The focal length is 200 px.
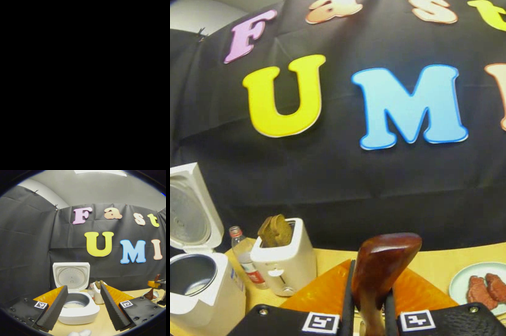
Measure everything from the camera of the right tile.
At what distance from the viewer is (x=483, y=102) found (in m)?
0.487

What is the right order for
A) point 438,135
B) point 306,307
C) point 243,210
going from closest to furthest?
point 306,307
point 438,135
point 243,210

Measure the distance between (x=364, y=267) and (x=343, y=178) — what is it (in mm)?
565

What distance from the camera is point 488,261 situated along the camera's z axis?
1.184 feet

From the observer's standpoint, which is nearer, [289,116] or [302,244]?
[302,244]

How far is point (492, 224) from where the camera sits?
50.9 centimetres

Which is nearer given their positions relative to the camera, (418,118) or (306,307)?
(306,307)

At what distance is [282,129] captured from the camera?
655 mm

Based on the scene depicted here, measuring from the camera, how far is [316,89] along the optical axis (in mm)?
608

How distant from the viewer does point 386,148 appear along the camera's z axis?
0.595m

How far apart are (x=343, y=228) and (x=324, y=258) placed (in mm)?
148

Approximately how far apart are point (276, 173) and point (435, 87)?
63.9 cm

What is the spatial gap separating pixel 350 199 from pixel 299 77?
508 millimetres

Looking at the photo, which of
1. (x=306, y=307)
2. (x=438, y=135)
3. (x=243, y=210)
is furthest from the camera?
(x=243, y=210)

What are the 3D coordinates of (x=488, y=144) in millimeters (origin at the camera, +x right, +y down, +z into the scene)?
(480, -99, 498)

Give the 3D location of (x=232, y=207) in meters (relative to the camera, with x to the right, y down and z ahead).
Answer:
(-0.478, 0.192, 0.779)

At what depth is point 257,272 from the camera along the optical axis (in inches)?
15.75

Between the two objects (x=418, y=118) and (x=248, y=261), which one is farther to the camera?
(x=418, y=118)

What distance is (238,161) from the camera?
2.406 feet

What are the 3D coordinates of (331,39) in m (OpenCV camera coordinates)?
(-0.046, -0.528, 0.577)

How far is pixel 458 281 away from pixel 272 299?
467 millimetres

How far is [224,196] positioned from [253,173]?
0.735ft

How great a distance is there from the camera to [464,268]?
1.139 feet
